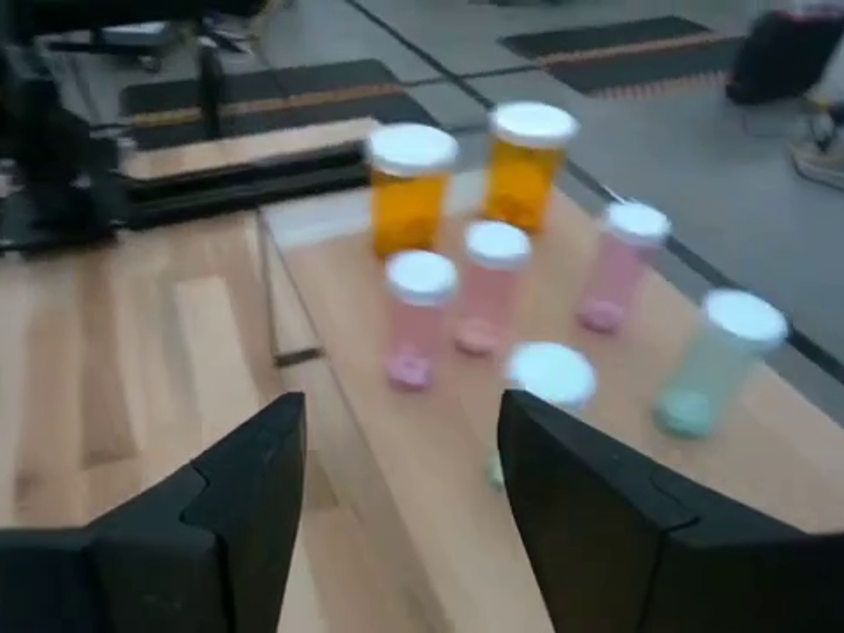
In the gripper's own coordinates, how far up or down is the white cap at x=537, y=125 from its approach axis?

The TCP, moving up or down in the gripper frame to center on the white cap at x=537, y=125, needs to go 4.5 cm up.

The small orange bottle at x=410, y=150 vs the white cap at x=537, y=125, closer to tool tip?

That would be the small orange bottle.

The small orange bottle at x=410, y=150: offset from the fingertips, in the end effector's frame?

It's 1.9 cm to the right, 3.4 cm up and 20.9 cm forward in the gripper's frame.

